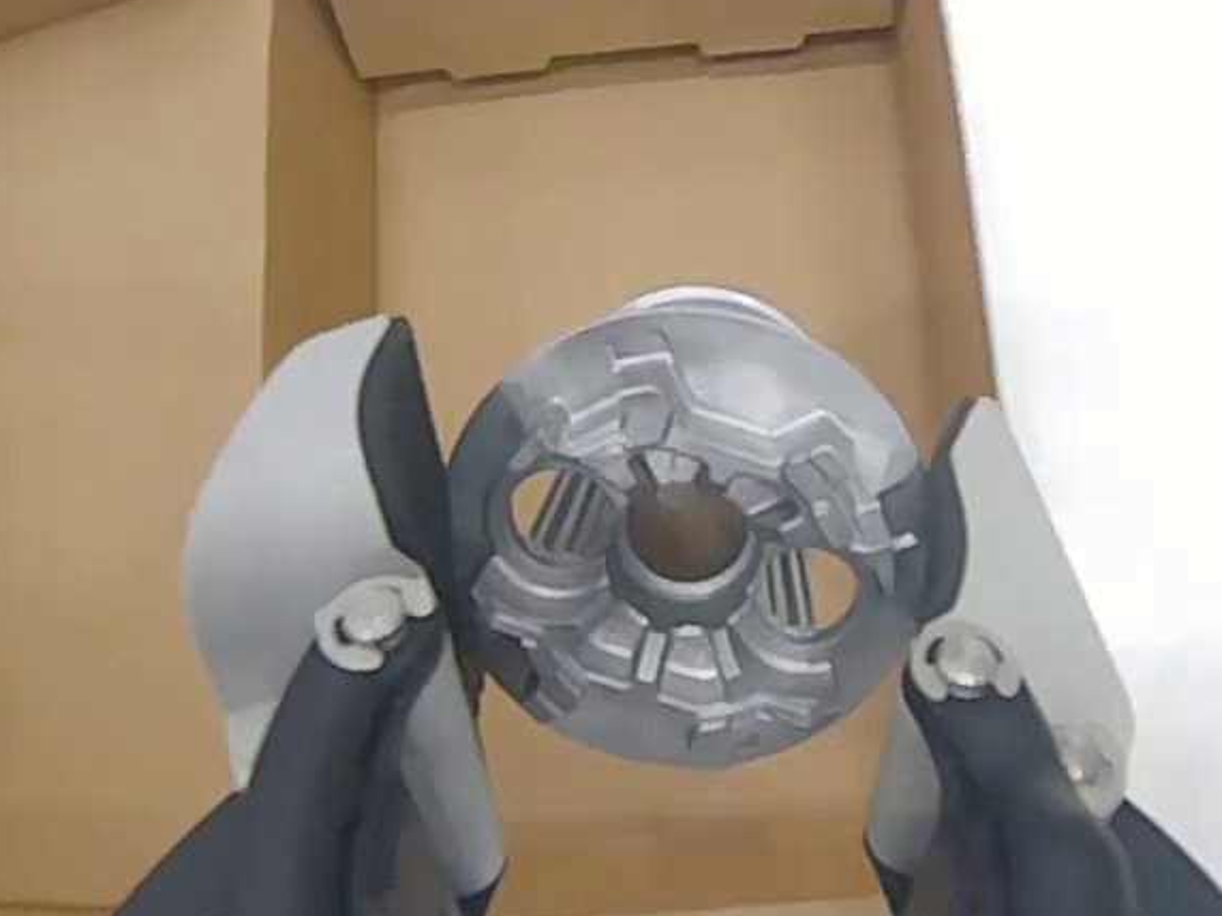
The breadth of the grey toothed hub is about 55 mm.
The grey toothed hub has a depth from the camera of 122 mm.
